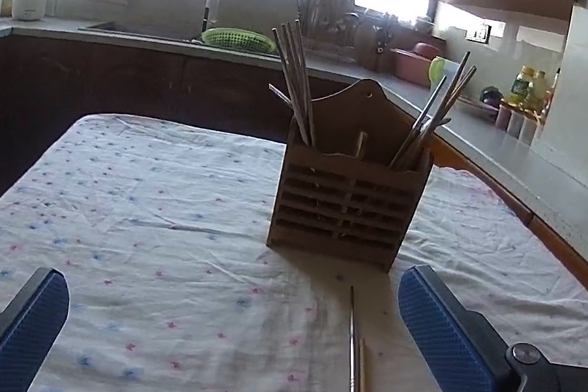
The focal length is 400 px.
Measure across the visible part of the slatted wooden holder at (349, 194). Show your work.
Actual size ≈ 19.2 cm
Opposite edges: (337, 257), (375, 81)
Size in pixels = √((375 − 337)² + (257 − 81)²) = 180 px
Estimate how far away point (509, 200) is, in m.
0.64
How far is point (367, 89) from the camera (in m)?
0.41
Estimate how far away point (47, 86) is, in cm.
139.8
